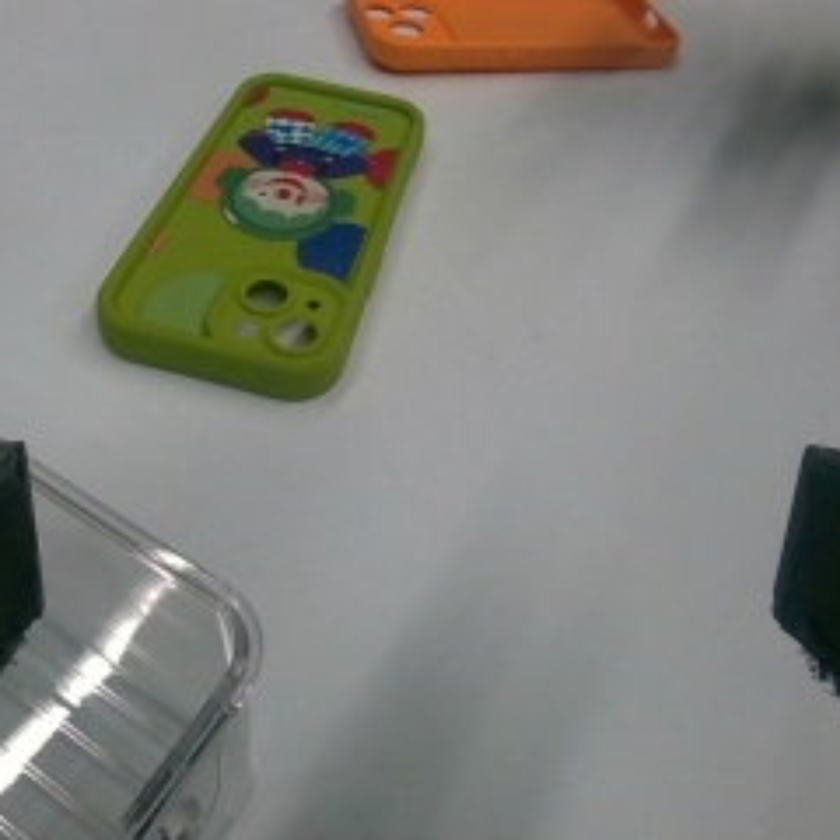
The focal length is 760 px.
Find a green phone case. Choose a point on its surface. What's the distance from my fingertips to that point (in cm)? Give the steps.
Where the fingertips would meet: pixel (404, 470), depth ~ 11.4 cm
Green phone case: pixel (274, 239), depth ~ 24.5 cm
Ahead = object depth - fingertip depth = 24.5 - 11.4 = 13.1 cm
Right of the fingertips ~ -3.0 cm
Down from the fingertips ~ -6.6 cm
Total distance = sqrt(ahead**2 + right**2 + down**2) = sqrt(13.1**2 + (-3.0)**2 + (-6.6)**2) = 15.0 cm
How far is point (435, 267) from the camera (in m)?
0.259
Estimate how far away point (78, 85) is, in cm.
31.2
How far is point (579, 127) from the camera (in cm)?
32.1
